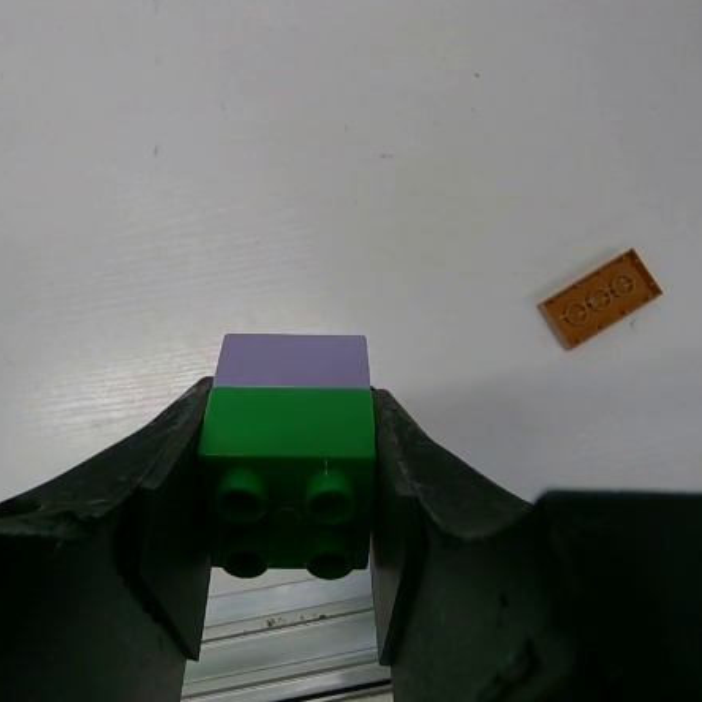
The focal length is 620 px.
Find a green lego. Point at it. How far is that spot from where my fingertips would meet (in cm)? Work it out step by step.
Where the fingertips would meet: at (294, 397), depth ~ 14.9 cm
Green lego: at (285, 452), depth ~ 10.8 cm
Ahead = object depth - fingertip depth = 10.8 - 14.9 = -4.1 cm
Right of the fingertips ~ 0.0 cm
Down from the fingertips ~ 0.5 cm
Straight-line distance = sqrt(ahead**2 + right**2 + down**2) = sqrt((-4.1)**2 + 0.0**2 + 0.5**2) = 4.1 cm
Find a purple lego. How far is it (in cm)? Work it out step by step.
Position in the image: (258, 361)
Edges: (219, 359), (367, 362)
Size in pixels = sqrt((367 - 219)**2 + (362 - 359)**2) = 148 px
Real size ~ 3.1 cm
Depth = focal length * real size / size in pixels = 620 * 3.1 / 148 = 13.0 cm
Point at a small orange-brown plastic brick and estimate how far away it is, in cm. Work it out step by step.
Position in the image: (620, 286)
Edges: (554, 328), (648, 269)
Size in pixels = sqrt((648 - 554)**2 + (328 - 269)**2) = 111 px
Real size ~ 6.6 cm
Depth = focal length * real size / size in pixels = 620 * 6.6 / 111 = 36.9 cm
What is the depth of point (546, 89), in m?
0.383
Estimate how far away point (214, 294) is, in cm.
37.5
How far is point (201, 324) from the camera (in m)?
0.373
